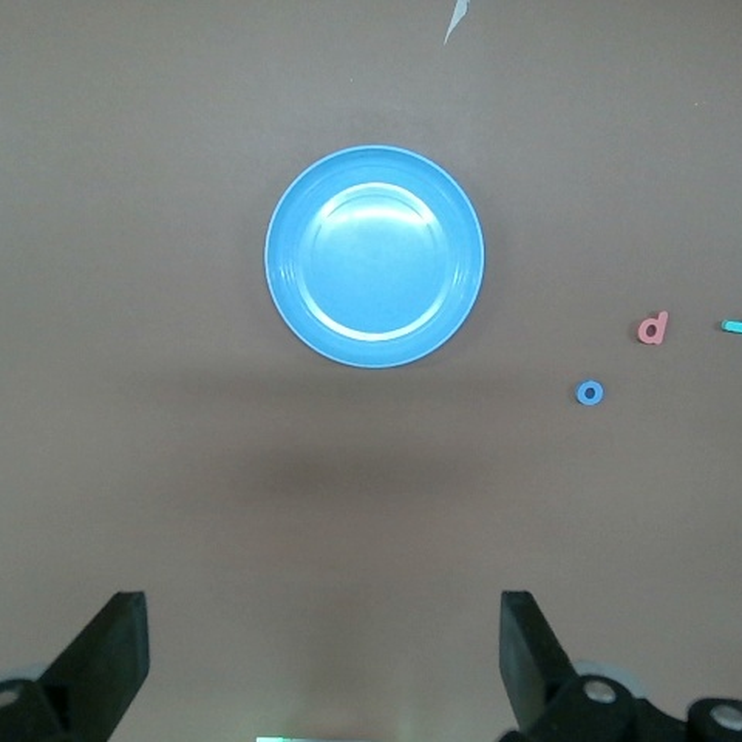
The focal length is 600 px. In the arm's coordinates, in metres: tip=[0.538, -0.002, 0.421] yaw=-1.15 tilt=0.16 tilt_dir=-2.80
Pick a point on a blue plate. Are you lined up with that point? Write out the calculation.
Blue plate: pixel (374, 255)
Where the gripper would land: (357, 336)
Offset right in the picture ≈ 0.018 m
Offset up in the picture ≈ 0.074 m
Picture right, in the arm's axes = (cos(yaw), sin(yaw)) = (cos(-1.15), sin(-1.15)) = (0.408, -0.913)
Picture up, in the arm's axes = (-sin(yaw), cos(yaw)) = (0.913, 0.408)
Move = offset right · picture right + offset up · picture up = 0.018 · (0.408, -0.913) + 0.074 · (0.913, 0.408) = (0.075, 0.014) m
New position = tip + move = (0.538, -0.002) + (0.075, 0.014) = (0.613, 0.012) m
Length of the move = √(0.075² + 0.014²) = 0.076 m
Lined up (within 0.02 m)? 0.076 ≥ 0.02, so no
